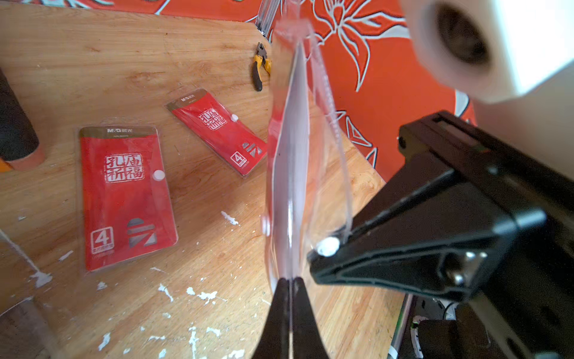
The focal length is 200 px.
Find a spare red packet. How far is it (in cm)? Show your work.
Pixel: (124, 198)
Edges: (126, 126), (131, 258)
Size in the image = √((131 - 126)² + (258 - 126)²) = 132 px
Physical size ≈ 16.2 cm
Depth = focal length · physical size / size in the image = 200 · 16.2 / 132 = 24.5 cm
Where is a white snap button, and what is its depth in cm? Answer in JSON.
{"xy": [326, 247], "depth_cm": 9.8}
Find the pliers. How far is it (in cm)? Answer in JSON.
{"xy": [259, 68], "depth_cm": 48.4}
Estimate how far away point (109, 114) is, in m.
0.274
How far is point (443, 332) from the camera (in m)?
0.301
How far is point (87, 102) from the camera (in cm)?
26.8
